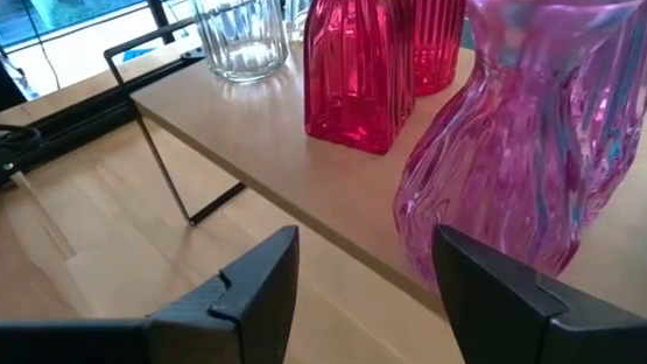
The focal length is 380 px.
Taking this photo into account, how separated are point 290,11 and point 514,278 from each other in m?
0.289

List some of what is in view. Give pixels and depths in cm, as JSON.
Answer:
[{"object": "pink vase", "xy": [539, 139], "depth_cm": 10.7}, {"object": "shelf", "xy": [294, 186], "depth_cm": 19.7}]

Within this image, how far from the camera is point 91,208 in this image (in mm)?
408

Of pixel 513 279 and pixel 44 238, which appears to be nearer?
pixel 513 279

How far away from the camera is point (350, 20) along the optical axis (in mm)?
172

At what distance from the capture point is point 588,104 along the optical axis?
0.119 metres

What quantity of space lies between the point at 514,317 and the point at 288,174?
0.149 metres

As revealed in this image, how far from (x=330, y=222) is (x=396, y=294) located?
6.21 inches

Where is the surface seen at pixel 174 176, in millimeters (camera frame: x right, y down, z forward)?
(-168, -6, 432)

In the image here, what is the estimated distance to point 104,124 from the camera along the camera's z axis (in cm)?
50.6

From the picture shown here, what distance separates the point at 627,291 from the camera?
139 mm

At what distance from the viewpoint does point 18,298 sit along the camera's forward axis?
1.097ft

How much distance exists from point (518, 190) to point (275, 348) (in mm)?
83

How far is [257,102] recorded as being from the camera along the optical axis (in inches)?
10.15

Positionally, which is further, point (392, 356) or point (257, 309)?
point (392, 356)

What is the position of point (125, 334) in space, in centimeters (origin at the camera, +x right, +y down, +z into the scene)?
(-1.8, 1.4, 3.5)

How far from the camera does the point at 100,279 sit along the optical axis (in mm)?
341
